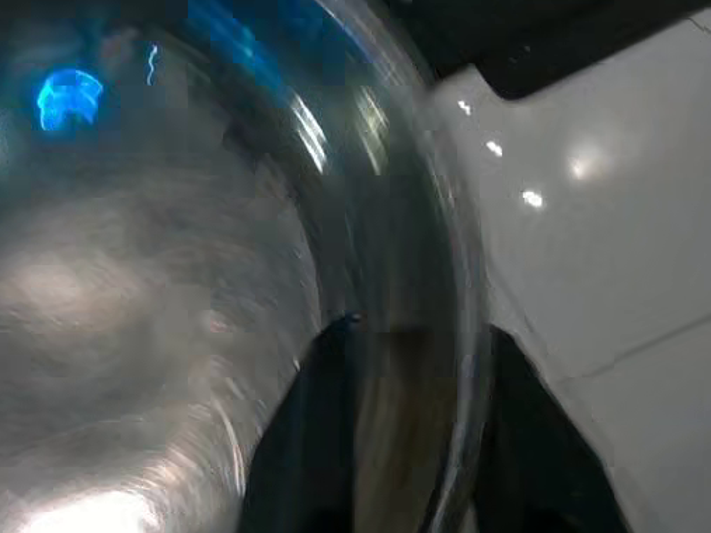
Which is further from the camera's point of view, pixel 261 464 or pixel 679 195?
pixel 679 195

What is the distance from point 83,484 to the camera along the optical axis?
4.77 inches

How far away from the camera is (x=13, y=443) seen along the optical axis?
118 millimetres

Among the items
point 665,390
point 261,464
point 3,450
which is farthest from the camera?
point 665,390

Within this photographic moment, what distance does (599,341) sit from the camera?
32.84 inches

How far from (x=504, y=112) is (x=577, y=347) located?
0.41m

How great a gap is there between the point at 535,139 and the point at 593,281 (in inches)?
9.98

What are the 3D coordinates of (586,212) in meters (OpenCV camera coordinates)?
(0.353, -0.083, 0.878)

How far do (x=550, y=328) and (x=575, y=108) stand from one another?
37.4 cm

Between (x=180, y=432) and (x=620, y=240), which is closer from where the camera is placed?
(x=180, y=432)

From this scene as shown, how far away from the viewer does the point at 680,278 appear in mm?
840

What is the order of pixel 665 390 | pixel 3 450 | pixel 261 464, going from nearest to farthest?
pixel 261 464 → pixel 3 450 → pixel 665 390

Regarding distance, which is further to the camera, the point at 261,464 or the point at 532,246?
the point at 532,246

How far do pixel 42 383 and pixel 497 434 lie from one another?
98 mm

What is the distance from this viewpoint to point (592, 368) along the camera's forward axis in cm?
82.9

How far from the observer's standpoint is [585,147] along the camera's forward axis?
0.91m

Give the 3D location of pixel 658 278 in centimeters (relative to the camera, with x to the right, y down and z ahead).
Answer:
(44.3, 1.7, 84.2)

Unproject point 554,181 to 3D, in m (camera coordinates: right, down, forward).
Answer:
(0.313, -0.134, 0.903)

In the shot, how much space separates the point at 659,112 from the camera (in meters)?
0.91

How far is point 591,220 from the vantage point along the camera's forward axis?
873 mm

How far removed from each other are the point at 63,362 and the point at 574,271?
0.83 meters

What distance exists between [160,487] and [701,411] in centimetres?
89.7

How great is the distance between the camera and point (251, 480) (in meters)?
0.08
